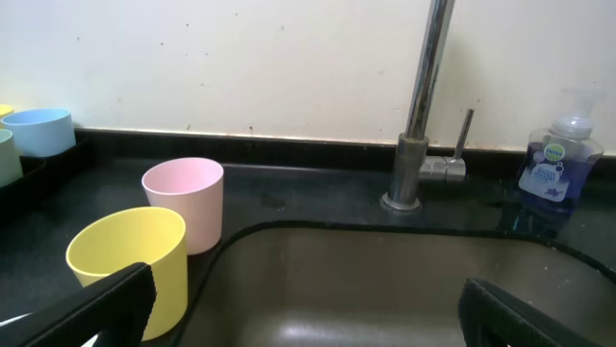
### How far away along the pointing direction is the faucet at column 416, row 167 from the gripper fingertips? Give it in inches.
about 10.2 in

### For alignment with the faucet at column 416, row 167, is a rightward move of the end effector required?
yes

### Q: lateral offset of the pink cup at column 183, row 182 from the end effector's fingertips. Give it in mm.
left 146 mm

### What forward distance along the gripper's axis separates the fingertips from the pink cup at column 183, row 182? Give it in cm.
about 19.8 cm

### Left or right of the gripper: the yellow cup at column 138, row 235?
left

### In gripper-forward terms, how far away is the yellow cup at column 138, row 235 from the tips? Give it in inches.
about 4.3 in

